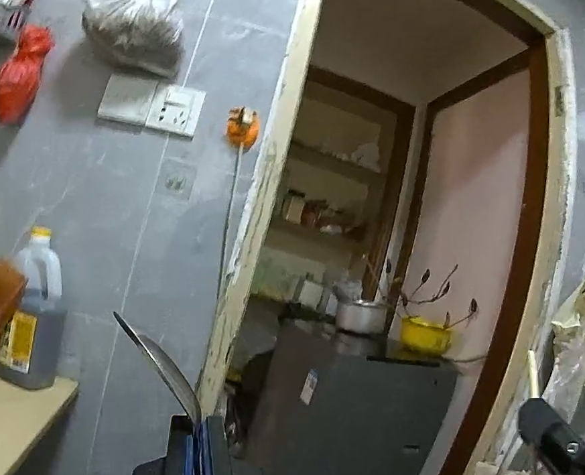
I need the depth offset of the spot at pixel column 326, row 229 relative to the spot at pixel column 479, row 280, please. -> 73 cm.
I need the depth offset of the spot at pixel column 437, row 409 relative to the spot at pixel column 186, row 368, please. -> 57 cm.
I need the depth offset of the spot at pixel column 328, row 141 relative to the spot at pixel column 404, row 367, please. -> 99 cm.
need distance the spot at pixel column 5, row 420 to the spot at pixel column 404, row 367 -> 108 cm.
